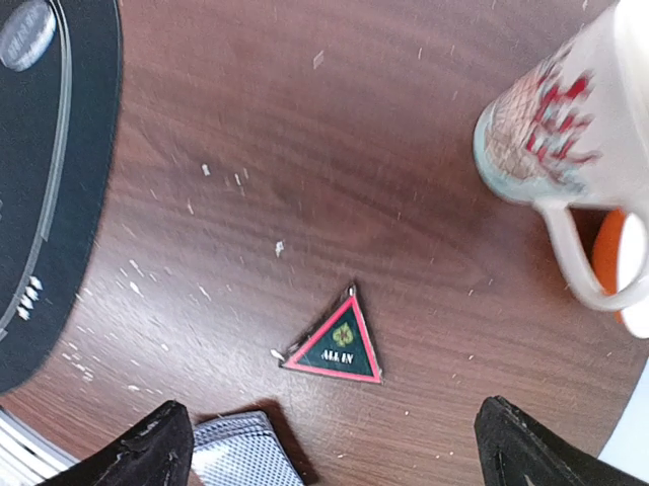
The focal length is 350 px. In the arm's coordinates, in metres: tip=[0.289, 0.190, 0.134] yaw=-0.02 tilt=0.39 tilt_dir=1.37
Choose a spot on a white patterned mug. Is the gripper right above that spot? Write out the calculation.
White patterned mug: at (568, 132)
Where the gripper would land: (319, 328)
Error right in the picture ≈ 0.100 m
Error up in the picture ≈ 0.097 m
Picture right, in the arm's axes = (cos(yaw), sin(yaw)) = (cos(-0.02), sin(-0.02)) = (1.000, -0.020)
Picture up, in the arm's axes = (-sin(yaw), cos(yaw)) = (0.020, 1.000)
Move = error right × picture right + error up × picture up = 0.100 × (1.000, -0.020) + 0.097 × (0.020, 1.000) = (0.102, 0.095) m
Goal = tip + move = (0.289, 0.190) + (0.102, 0.095) = (0.391, 0.285) m
Distance to move = √(0.102² + 0.095²) = 0.139 m
Lined up (within 0.02 m)? 0.139 ≥ 0.02, so no
